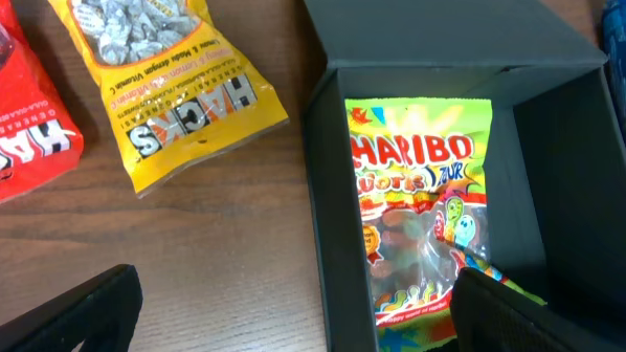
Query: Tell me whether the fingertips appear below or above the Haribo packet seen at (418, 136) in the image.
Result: Below
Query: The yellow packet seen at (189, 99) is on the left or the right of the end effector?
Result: Left
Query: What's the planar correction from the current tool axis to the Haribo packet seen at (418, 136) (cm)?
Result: 9.4 cm to the right and 2.2 cm down
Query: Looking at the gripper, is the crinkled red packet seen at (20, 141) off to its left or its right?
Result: Left
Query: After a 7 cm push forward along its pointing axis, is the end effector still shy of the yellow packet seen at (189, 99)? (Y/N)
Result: Y
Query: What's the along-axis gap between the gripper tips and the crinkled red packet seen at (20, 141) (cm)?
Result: 11.3 cm
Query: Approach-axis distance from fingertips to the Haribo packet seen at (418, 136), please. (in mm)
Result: 168 mm
